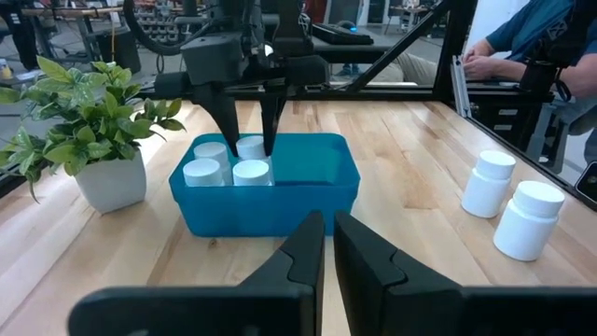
Check the length of the bottle near (529, 217). I need it in mm.
Probably 79 mm.
Tell me the distance between the camera and the plant. I need it in mm.
The plant sits about 294 mm away.
Which would the camera see as farther away: the white pot or the bottle near (529, 217)?
The white pot lies farther out.
